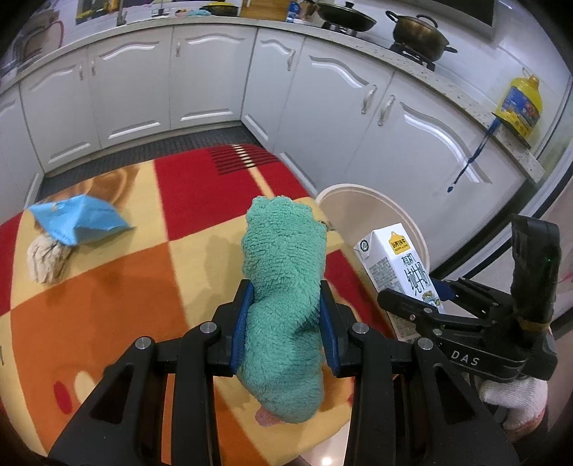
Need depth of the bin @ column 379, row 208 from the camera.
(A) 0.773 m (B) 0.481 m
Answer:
(B) 0.481 m
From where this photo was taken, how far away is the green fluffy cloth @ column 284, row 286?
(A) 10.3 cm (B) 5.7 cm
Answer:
(A) 10.3 cm
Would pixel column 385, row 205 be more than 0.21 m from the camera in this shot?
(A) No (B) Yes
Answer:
(B) Yes
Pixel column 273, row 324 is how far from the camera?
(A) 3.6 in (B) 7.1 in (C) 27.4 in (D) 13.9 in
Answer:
(A) 3.6 in
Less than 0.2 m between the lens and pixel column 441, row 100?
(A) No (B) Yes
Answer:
(A) No
